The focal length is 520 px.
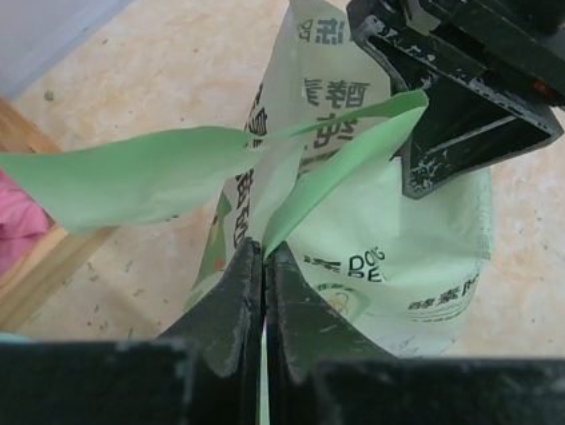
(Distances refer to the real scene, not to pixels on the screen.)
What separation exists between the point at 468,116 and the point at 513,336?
0.907ft

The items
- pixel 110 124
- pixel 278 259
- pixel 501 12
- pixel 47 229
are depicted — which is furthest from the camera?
pixel 110 124

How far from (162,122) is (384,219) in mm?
357

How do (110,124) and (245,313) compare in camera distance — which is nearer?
(245,313)

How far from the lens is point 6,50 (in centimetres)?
53.8

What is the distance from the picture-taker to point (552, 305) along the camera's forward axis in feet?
1.435

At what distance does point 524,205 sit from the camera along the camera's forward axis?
473 mm

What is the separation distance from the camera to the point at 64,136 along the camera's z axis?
0.521 metres

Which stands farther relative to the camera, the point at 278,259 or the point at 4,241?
the point at 4,241

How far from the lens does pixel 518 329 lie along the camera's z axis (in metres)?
0.431

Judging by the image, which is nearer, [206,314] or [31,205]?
[206,314]

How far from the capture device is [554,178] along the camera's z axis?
0.481m

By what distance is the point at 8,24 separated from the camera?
523 millimetres

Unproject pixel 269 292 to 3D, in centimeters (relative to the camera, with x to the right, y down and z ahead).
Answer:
(-0.3, 1.6, 10.7)

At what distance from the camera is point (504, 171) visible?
0.486 metres

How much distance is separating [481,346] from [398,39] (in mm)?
327

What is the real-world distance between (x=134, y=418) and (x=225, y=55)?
0.554 meters

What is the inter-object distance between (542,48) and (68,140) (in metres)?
0.460

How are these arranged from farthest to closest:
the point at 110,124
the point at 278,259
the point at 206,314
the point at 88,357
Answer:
the point at 110,124
the point at 278,259
the point at 206,314
the point at 88,357

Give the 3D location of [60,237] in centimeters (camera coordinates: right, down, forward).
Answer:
(-18.2, 2.0, 42.3)

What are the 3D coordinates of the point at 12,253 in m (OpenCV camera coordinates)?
(-0.237, 0.036, 0.450)

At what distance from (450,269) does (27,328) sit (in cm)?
36.7

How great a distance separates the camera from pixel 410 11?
6.42 inches
